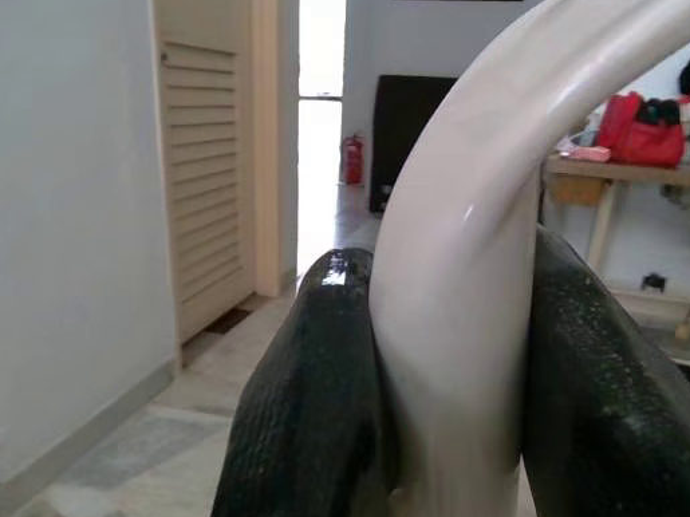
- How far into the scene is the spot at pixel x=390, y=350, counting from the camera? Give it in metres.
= 0.066
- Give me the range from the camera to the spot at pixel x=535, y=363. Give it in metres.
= 0.066
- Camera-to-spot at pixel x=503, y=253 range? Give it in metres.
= 0.059
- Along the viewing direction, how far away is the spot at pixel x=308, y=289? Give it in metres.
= 0.076
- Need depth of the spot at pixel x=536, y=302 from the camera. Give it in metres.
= 0.068
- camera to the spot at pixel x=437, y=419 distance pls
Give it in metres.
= 0.067
